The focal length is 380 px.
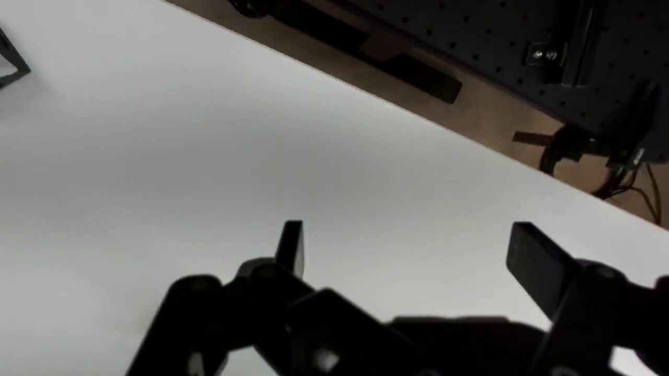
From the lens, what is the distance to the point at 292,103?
0.460m

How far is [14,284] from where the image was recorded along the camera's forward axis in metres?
0.491

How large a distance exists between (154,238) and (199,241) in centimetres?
5.6

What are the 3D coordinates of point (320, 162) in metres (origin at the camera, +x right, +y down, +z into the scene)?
(-0.021, -0.035, 0.480)

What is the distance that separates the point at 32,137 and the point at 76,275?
0.179 m

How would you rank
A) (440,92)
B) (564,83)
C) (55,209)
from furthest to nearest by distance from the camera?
(440,92)
(55,209)
(564,83)

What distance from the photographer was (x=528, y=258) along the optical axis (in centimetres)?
14.5

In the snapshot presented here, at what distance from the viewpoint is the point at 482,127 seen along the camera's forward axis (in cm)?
133.7

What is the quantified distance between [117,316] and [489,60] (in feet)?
1.873

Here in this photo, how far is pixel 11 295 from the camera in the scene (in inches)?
19.47

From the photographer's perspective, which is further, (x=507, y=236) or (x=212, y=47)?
(x=507, y=236)

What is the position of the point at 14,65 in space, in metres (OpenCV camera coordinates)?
(-0.346, -0.135, 0.413)

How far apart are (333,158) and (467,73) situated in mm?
195

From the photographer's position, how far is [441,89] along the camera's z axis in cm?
127.6

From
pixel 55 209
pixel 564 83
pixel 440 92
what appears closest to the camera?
pixel 564 83

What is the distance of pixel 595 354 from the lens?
76 mm

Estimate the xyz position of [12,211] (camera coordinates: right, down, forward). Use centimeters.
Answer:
(-39.6, 2.6, 46.9)

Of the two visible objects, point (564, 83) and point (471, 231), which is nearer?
point (564, 83)

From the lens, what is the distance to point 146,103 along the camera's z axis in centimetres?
44.9

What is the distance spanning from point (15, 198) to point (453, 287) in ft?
1.878

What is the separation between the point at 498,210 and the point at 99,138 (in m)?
0.509

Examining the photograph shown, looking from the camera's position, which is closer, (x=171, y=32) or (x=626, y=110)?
(x=171, y=32)

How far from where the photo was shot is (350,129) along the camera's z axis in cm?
47.3
